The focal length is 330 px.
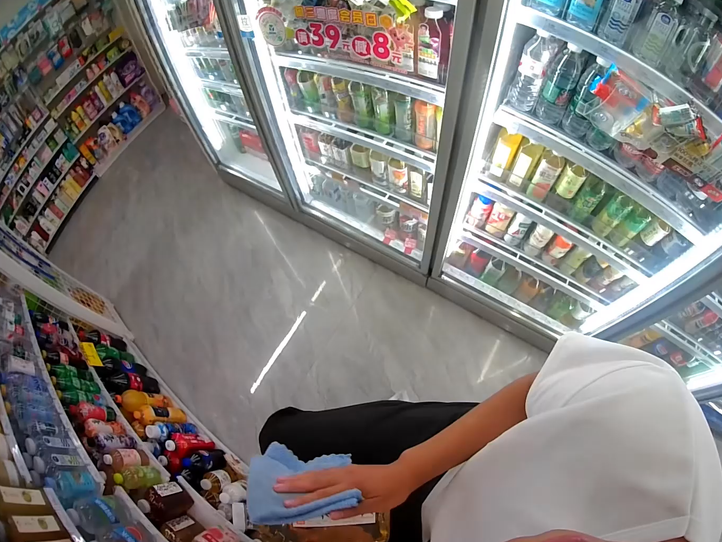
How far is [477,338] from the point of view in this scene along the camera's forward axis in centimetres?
132.7

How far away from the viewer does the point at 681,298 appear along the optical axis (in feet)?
1.840

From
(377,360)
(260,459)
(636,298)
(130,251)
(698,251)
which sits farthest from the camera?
(130,251)

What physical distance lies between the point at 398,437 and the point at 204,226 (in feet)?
5.147

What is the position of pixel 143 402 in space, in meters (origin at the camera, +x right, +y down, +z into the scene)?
(-0.860, 0.498, 0.970)

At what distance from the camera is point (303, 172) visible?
1356 millimetres

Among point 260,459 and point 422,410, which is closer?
point 260,459

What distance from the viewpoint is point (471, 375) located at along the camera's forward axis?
1259 millimetres

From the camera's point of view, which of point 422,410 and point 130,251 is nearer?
point 422,410

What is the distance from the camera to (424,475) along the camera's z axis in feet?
1.164

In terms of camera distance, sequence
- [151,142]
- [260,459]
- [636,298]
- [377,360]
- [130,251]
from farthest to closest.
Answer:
1. [151,142]
2. [130,251]
3. [377,360]
4. [636,298]
5. [260,459]

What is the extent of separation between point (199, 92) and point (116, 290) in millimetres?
1245

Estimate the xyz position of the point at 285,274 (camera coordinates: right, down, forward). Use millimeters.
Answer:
(-354, 14, 1490)

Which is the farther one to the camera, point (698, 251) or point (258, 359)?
point (258, 359)

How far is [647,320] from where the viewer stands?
2.375 ft

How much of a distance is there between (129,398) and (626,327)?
71.72 inches

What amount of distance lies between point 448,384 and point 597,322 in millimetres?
636

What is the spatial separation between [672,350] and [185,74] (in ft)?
8.062

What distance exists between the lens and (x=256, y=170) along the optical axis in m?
1.730

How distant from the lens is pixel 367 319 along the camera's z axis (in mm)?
1406

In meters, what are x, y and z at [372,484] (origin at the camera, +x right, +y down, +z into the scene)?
(0.005, 0.264, 0.338)

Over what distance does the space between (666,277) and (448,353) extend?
3.033 feet

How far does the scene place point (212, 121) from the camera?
144.0 centimetres
